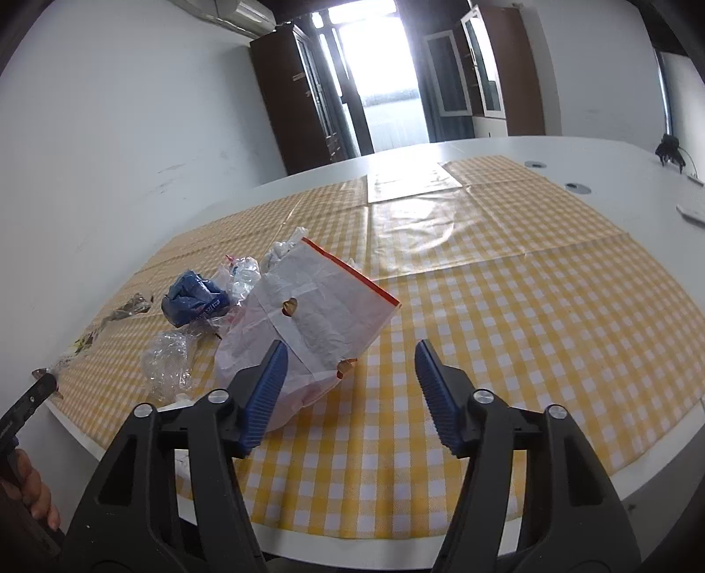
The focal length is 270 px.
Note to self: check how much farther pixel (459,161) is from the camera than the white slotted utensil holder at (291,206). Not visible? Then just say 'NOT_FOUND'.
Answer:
NOT_FOUND
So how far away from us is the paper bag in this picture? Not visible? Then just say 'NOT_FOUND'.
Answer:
~181 millimetres
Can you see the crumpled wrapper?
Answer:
yes
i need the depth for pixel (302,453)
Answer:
~165 millimetres
